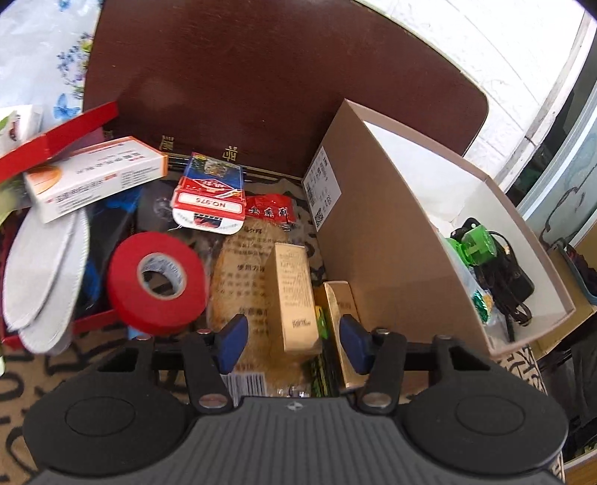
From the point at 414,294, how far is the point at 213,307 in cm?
12.7

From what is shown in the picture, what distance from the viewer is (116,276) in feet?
0.47

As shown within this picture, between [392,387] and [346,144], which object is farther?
[346,144]

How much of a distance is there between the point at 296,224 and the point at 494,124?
0.41m

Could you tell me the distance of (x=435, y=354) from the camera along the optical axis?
79 mm

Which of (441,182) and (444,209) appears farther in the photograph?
(444,209)

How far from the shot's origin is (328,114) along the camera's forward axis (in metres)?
0.27

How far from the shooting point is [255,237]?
0.23m

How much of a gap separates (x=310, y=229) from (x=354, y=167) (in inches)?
3.34

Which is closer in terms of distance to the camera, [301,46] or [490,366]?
[490,366]

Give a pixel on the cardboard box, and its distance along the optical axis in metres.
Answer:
[377, 239], 0.185 metres

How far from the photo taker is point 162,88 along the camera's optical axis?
217mm

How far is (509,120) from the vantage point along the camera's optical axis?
0.35 m

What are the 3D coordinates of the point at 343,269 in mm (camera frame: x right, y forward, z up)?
(40, 222, -14)

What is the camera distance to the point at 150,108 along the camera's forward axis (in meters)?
0.23

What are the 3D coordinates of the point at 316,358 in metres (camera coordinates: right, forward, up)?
(0.014, 0.169, -0.068)

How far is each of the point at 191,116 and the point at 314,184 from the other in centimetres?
15.1

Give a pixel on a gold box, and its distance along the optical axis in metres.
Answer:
(297, 295), 0.173 metres

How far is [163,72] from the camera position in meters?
0.20
